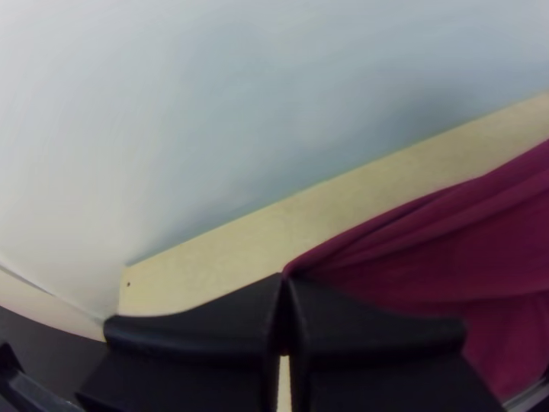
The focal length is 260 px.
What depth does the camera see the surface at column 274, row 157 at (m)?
0.242
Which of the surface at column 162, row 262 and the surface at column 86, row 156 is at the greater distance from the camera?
surface at column 162, row 262
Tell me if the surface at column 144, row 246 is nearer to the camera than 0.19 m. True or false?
false
